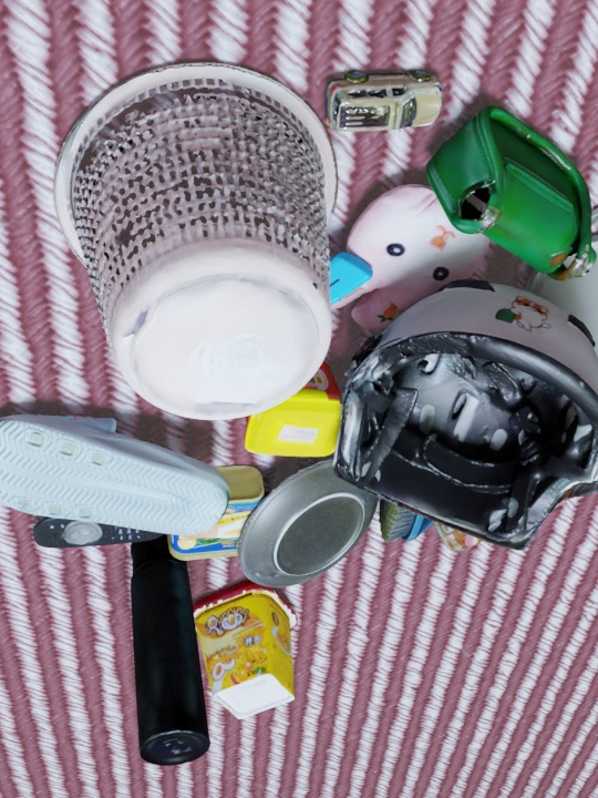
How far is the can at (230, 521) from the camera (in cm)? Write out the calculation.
Edge pixels: (252, 466), (187, 561)
Physical size across the view ≈ 12.0 cm
Size in pixels = √((252 - 187)² + (561 - 466)²) = 115 px
Focal length ≈ 1020 px
Distance from the camera = focal length × physical size / size in pixels = 1020 × 12.0 / 115 = 106.4 cm
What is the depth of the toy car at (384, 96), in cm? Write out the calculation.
Edge pixels: (325, 101), (442, 99)
Physical size across the view ≈ 8.8 cm
Size in pixels = √((442 - 325)² + (101 - 99)²) = 117 px
Distance from the camera = focal length × physical size / size in pixels = 1020 × 8.8 / 117 = 76.7 cm
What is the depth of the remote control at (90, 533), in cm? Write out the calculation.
Edge pixels: (33, 529), (160, 537)
Physical size across the view ≈ 13.3 cm
Size in pixels = √((160 - 33)² + (537 - 529)²) = 127 px
Distance from the camera = focal length × physical size / size in pixels = 1020 × 13.3 / 127 = 106.8 cm
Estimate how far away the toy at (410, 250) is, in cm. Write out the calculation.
Edge pixels: (434, 192), (333, 307)
Physical size across the view ≈ 13.0 cm
Size in pixels = √((434 - 333)² + (307 - 192)²) = 153 px
Distance from the camera = focal length × physical size / size in pixels = 1020 × 13.0 / 153 = 86.7 cm
